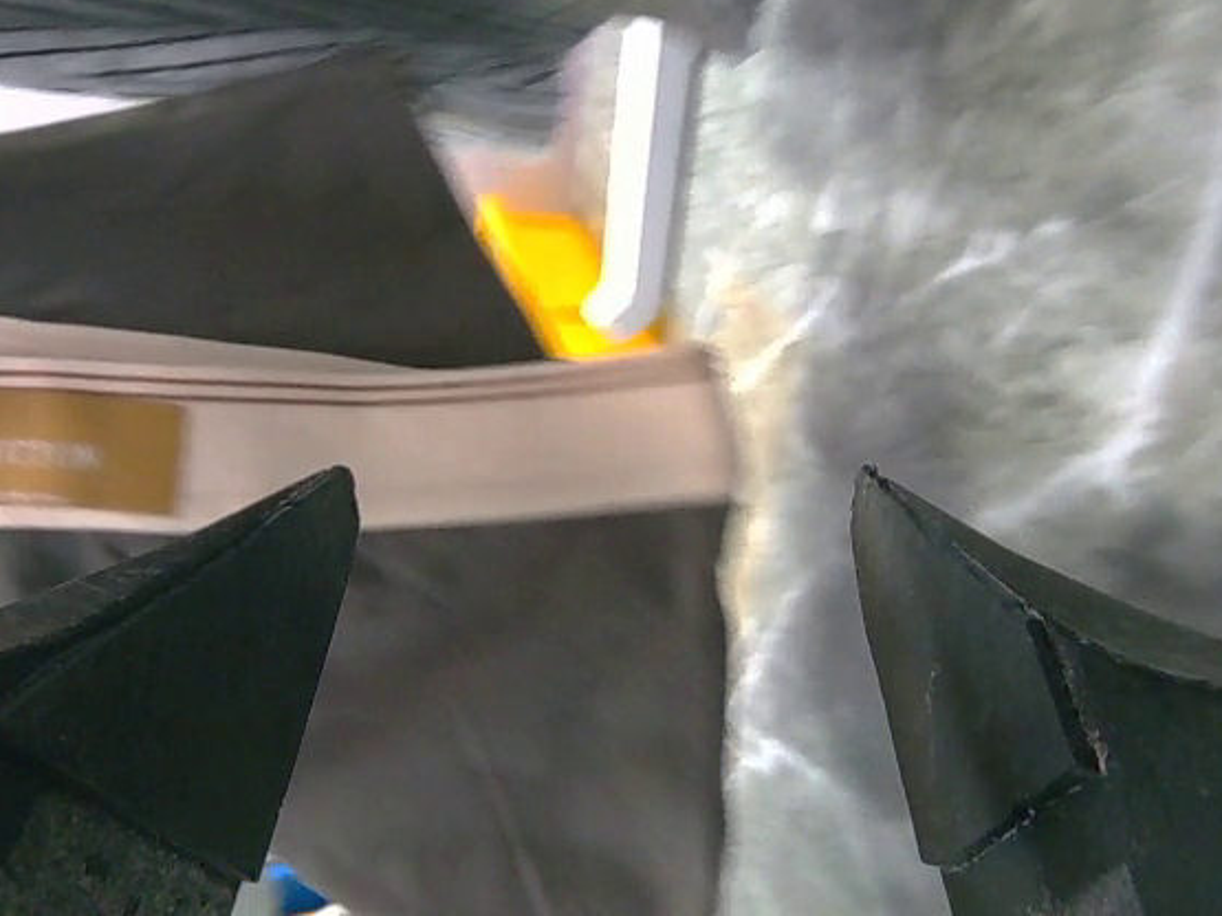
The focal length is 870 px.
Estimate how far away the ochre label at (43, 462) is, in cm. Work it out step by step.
Actual size ~ 2.3 cm
Edge pixels: (42, 504), (47, 390)
Apparent size = sqrt((47 - 42)**2 + (504 - 390)**2) = 114 px
Depth = focal length * actual size / apparent size = 870 * 2.3 / 114 = 17.6 cm
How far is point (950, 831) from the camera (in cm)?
10.2
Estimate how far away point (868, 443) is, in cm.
23.6
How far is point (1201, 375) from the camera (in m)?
0.137
